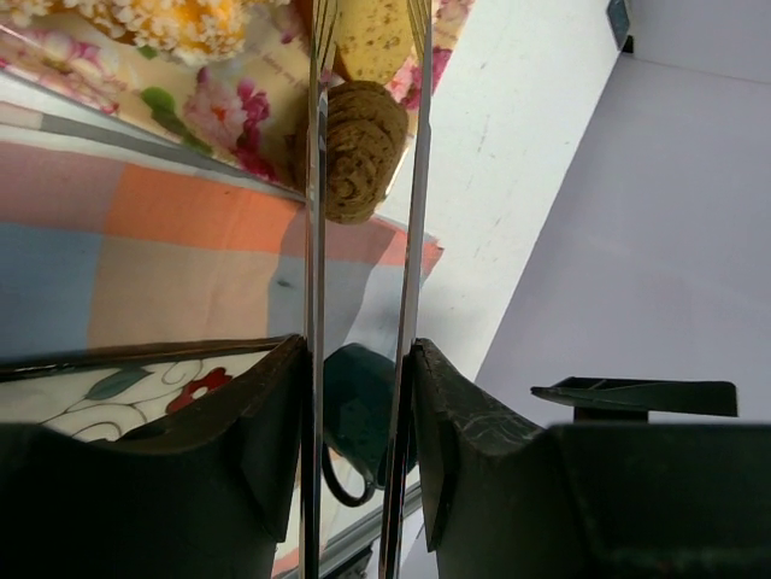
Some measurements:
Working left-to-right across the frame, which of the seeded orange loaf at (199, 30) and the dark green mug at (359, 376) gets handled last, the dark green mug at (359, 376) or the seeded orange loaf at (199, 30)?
the dark green mug
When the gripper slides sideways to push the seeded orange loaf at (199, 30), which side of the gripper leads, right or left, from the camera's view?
left
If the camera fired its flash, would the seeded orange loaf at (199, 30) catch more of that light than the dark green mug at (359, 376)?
yes
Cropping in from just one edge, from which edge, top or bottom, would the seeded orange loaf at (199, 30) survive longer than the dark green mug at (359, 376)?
bottom
